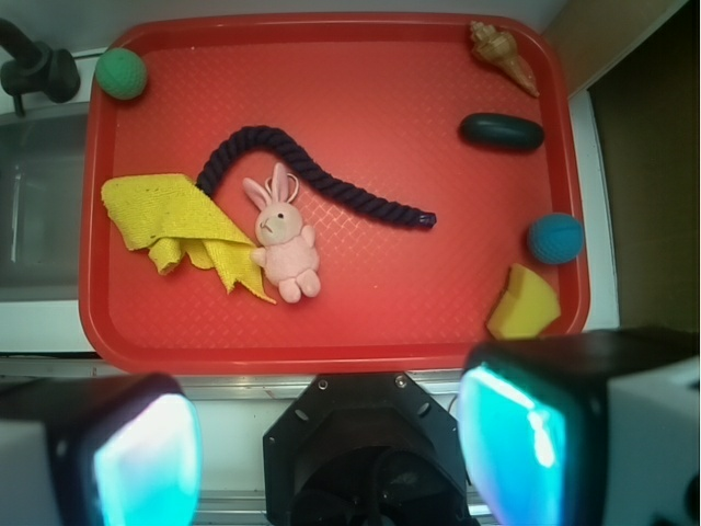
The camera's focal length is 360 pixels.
If I drew a straight line from the pink bunny at (x=283, y=236) to the yellow sponge at (x=524, y=304), how long would it be, in cm? Answer: 19.3 centimetres
Would a 2 centimetres slot accommodate the blue ball at (x=556, y=238) widthwise? Write 1 for yes and 0 for no. Answer: 0
Tell me the distance from the viewpoint to the seashell. I need it in cm. Answer: 31.3 centimetres
From the green dimpled ball at (x=122, y=73), how far is the yellow cloth at (x=176, y=219), in cm? Answer: 14.3 centimetres
